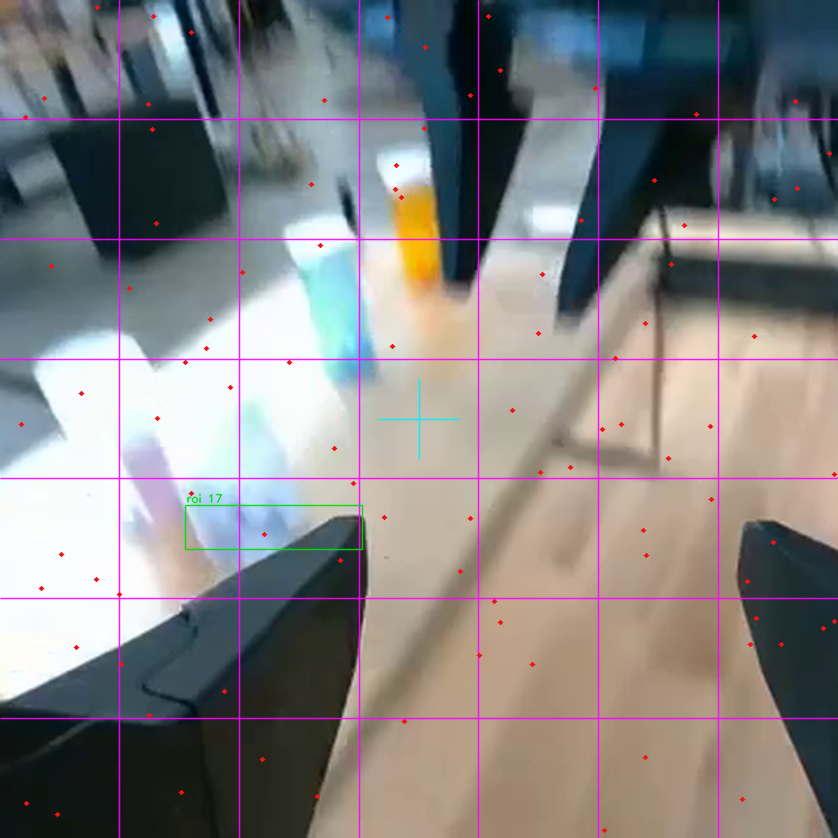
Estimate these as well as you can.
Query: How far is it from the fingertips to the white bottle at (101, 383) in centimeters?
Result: It's 19 cm.
